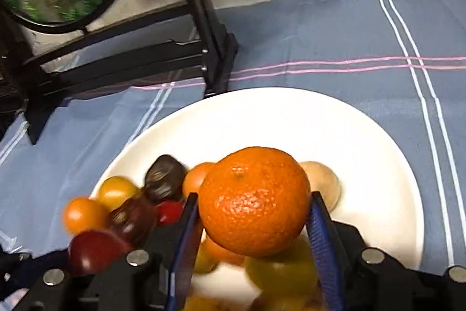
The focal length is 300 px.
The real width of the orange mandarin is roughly 41 mm.
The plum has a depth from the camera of 119 mm.
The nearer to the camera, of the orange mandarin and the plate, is the orange mandarin.
